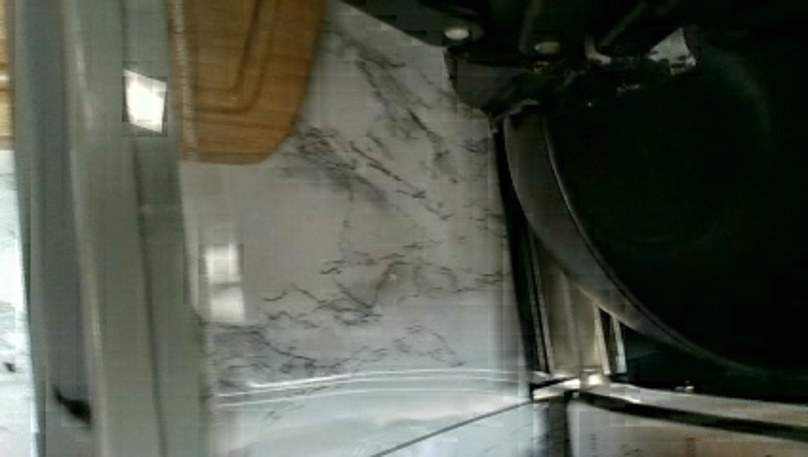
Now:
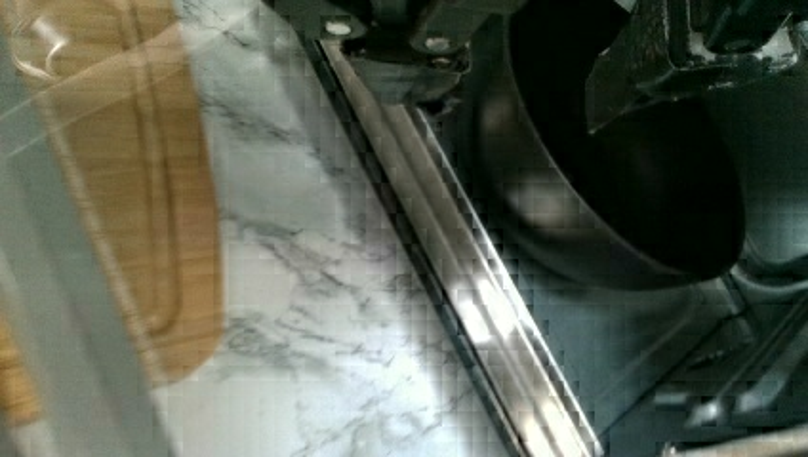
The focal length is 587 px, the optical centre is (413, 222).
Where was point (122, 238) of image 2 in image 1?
[225, 18]
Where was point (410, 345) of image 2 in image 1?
[474, 208]
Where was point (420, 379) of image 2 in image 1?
[472, 243]
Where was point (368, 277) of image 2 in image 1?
[455, 130]
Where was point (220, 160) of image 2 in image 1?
out of view
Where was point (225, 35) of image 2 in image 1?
out of view
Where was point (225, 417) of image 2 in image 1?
[279, 209]
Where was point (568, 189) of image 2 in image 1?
moved
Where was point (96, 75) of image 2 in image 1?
out of view
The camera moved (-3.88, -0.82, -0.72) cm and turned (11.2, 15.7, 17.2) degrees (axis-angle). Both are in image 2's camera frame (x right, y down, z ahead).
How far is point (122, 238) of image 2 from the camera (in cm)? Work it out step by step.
In image 1: (225, 18)
Lens distortion: small
With the camera's turn undone = (225, 18) rotated by (-11.2, -15.7, -17.2) degrees = (-4, 214)
Disparity in x = -4 - 122 = -126 px
Pixels from centre = -4 - 413 = -417 px
Depth = (focal length × move right - pixels from centre × move ahead) / disparity = (587 × (-3.88) - (-417) × (-0.72)) / (-126) = (-2277.56 - 300.24) / (-126) = -2577.8 / (-126) = 20.5 cm
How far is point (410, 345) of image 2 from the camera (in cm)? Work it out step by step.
In image 1: (474, 208)
Lens distortion: small
With the camera's turn undone = (474, 208) rotated by (-11.2, -15.7, -17.2) degrees = (324, 330)
Disparity in x = 324 - 410 = -86 px
Pixels from centre = 324 - 413 = -89 px
Depth = (focal length × move right - pixels from centre × move ahead) / disparity = (587 × (-3.88) - (-89) × (-0.72)) / (-86) = (-2277.56 - 64.08) / (-86) = -2341.64 / (-86) = 27.2 cm
